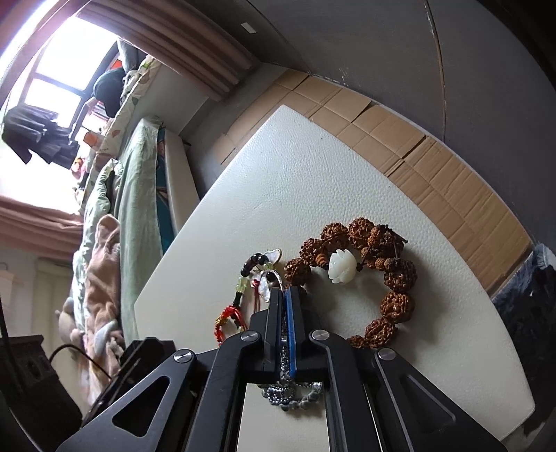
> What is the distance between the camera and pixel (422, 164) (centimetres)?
I'd estimate 48.1 cm.
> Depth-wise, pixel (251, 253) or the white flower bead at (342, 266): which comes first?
The white flower bead at (342, 266).
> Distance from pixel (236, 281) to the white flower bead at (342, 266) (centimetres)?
Somewhere around 10.8 cm.
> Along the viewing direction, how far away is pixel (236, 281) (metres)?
0.186 m.
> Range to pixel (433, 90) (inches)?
The camera is 12.3 in from pixel (433, 90).
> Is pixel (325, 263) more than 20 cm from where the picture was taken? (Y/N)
N
